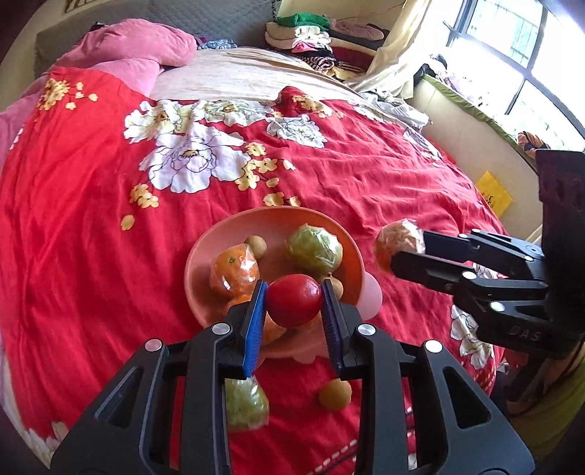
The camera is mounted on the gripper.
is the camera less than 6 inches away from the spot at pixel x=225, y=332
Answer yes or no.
yes
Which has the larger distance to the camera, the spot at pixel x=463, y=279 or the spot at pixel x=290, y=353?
the spot at pixel x=290, y=353
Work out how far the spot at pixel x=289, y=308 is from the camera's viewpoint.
4.1 inches
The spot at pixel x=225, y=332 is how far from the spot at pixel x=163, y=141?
12.1 inches
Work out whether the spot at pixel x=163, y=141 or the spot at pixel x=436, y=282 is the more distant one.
the spot at pixel x=163, y=141
